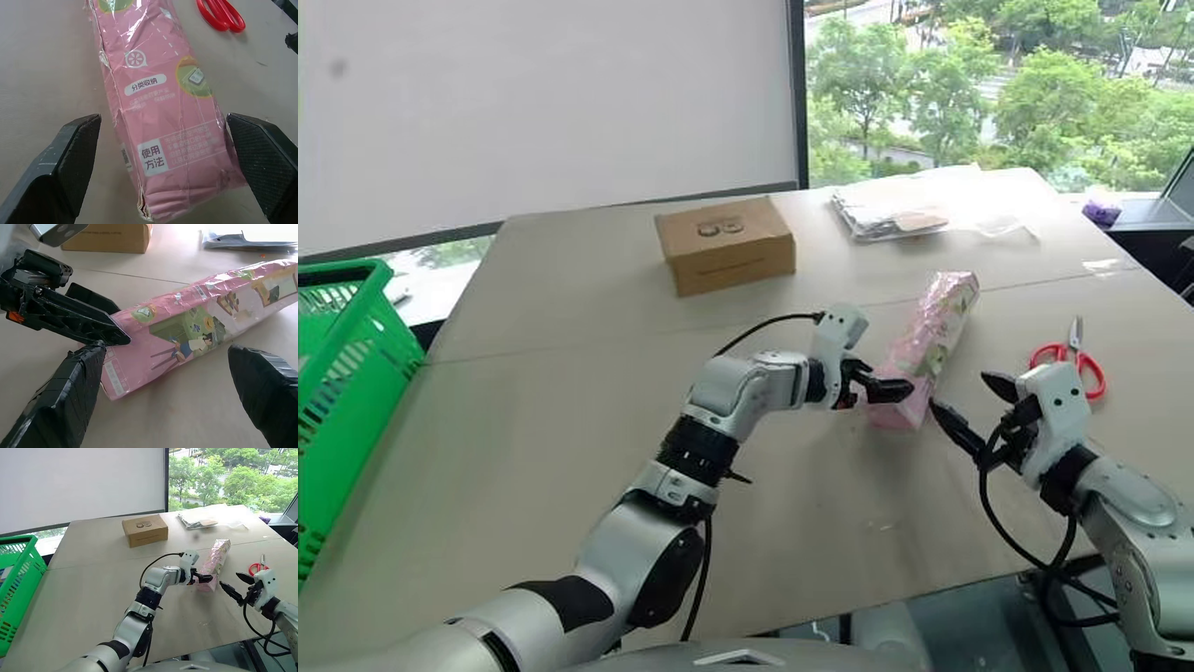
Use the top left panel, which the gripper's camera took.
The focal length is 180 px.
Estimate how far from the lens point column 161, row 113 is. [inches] 3.6 inches
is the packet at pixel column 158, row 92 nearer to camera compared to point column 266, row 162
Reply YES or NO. NO
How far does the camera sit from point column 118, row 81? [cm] 10.2 centimetres
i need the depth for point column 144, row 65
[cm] 9.9 centimetres
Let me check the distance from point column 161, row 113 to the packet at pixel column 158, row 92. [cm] 1.1 centimetres
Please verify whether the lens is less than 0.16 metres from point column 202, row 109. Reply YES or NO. YES
